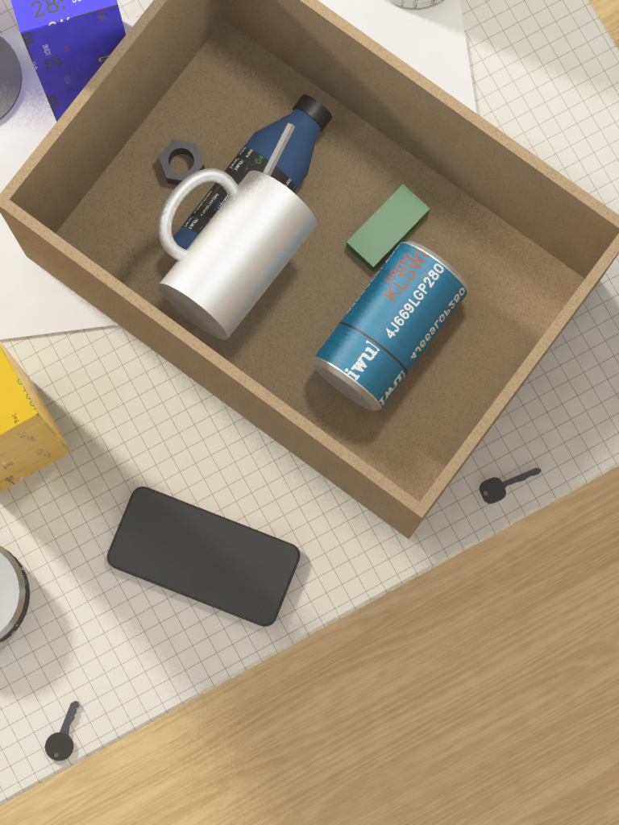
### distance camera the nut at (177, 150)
1.57 meters

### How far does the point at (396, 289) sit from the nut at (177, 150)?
0.22 meters

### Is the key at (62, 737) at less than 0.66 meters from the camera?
no

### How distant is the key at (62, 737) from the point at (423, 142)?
0.54 meters

